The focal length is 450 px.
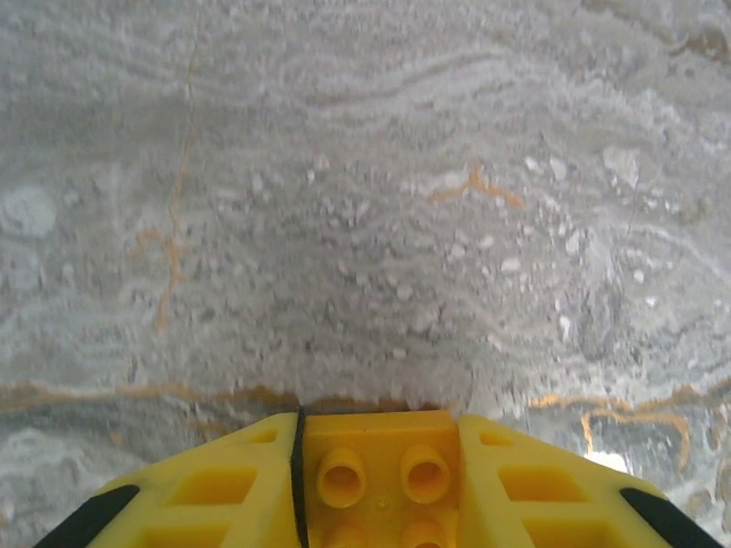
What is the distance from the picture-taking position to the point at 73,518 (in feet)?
0.183

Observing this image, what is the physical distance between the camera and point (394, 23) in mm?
93

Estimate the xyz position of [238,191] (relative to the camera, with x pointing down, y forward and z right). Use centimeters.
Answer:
(-1.7, 9.1, -2.7)

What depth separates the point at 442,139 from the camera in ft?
0.314

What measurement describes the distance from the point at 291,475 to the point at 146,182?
63mm

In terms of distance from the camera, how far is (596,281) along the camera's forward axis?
102 millimetres

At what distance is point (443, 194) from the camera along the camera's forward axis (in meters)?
0.097

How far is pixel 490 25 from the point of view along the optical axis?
95mm

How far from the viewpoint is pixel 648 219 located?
103 mm

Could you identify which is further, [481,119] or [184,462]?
[481,119]

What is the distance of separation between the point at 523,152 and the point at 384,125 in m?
0.031

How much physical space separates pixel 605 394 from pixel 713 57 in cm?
8.1

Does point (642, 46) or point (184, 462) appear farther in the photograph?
point (642, 46)

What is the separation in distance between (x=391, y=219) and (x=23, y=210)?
7.3 cm

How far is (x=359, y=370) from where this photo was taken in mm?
97

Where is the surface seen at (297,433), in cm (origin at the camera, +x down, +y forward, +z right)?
(2.9, 8.1, -1.3)
